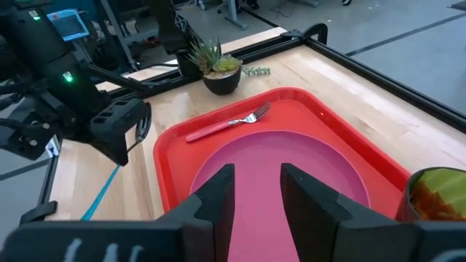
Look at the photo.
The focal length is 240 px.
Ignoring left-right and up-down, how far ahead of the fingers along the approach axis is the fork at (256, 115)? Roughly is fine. about 39 cm
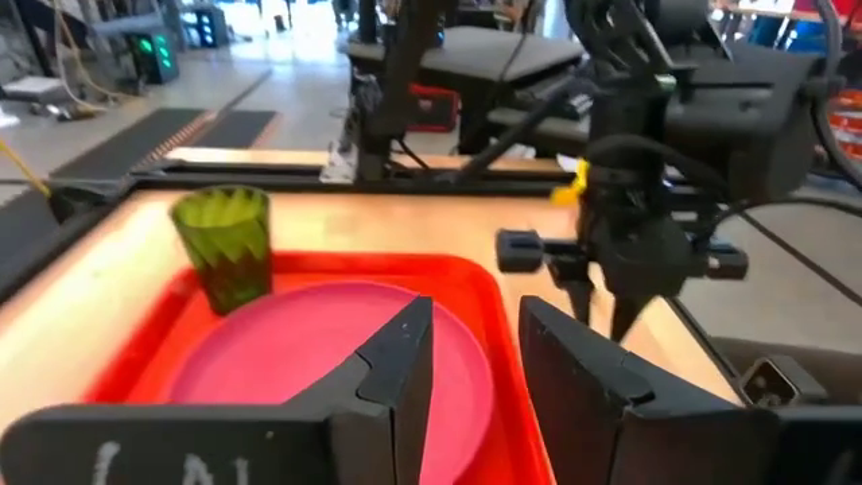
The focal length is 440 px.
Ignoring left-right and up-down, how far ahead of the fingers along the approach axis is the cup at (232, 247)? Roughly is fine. about 28 cm
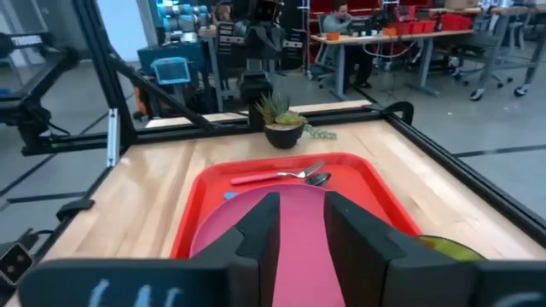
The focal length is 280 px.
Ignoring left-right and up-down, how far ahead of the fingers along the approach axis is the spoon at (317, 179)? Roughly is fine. about 37 cm
